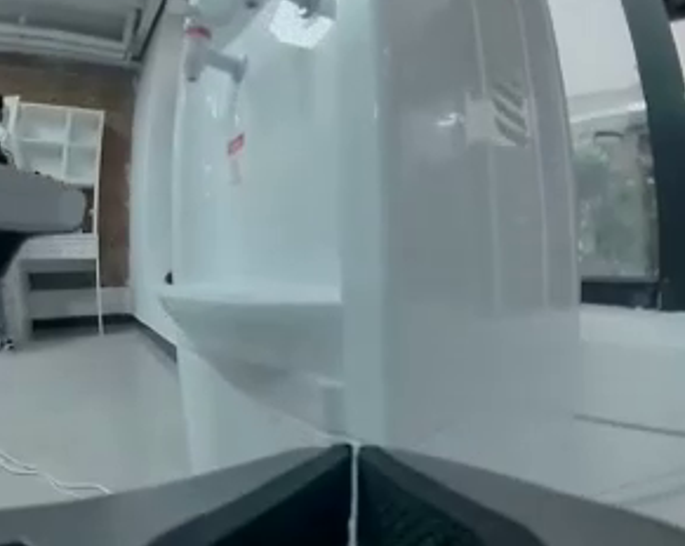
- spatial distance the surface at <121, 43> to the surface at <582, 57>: 372.1 cm
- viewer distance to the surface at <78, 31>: 267.5 cm
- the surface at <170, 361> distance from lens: 175.5 cm
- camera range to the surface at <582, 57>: 60.2 cm
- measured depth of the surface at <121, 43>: 268.9 cm
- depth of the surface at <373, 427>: 12.9 cm
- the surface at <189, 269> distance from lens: 32.5 cm
